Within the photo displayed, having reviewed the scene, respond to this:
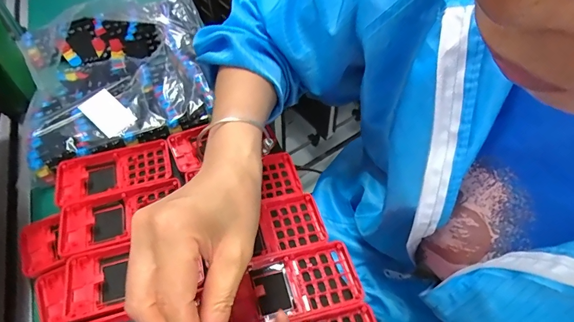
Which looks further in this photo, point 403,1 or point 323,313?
point 323,313

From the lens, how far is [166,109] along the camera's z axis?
0.483m

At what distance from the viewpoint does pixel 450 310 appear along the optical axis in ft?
0.846

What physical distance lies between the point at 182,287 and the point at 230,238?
0.043m

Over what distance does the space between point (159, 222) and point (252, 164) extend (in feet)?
0.293

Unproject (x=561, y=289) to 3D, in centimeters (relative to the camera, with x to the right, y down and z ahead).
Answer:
(12.9, 6.0, 17.1)

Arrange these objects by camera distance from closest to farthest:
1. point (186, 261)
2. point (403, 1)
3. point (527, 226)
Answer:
1. point (186, 261)
2. point (527, 226)
3. point (403, 1)

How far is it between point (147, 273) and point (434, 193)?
188mm

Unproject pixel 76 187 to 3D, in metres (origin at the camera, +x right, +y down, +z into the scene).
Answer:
(-0.238, 0.030, 0.411)

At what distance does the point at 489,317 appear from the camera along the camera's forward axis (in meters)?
0.237

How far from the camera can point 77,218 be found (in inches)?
15.10

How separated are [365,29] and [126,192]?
0.293m

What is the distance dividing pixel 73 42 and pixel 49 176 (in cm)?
29.1

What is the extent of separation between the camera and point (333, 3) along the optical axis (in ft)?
1.064

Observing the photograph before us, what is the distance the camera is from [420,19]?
0.940ft

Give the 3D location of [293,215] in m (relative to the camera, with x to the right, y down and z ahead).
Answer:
(0.007, 0.059, 0.393)

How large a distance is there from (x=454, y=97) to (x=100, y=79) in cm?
47.1

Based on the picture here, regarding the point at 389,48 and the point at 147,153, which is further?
the point at 147,153

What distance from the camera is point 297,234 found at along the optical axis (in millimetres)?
377

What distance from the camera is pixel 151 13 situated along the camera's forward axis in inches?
24.75

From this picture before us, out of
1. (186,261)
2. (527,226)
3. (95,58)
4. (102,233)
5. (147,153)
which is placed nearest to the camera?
(186,261)

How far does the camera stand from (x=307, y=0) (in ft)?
1.147
